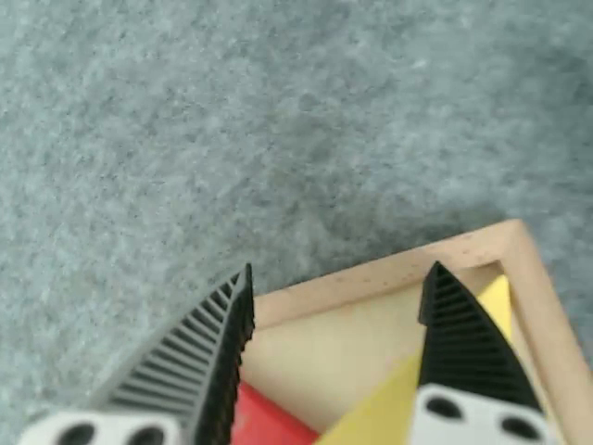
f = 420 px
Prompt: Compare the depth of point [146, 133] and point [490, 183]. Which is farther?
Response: point [146, 133]

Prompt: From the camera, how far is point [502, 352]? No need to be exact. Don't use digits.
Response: nine centimetres

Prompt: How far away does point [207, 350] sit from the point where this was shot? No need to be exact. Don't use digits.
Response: nine centimetres

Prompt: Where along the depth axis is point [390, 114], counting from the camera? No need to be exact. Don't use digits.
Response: fifteen centimetres

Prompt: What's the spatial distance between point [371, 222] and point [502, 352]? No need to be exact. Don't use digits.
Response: six centimetres

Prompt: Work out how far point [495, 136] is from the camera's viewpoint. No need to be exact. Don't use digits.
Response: fourteen centimetres

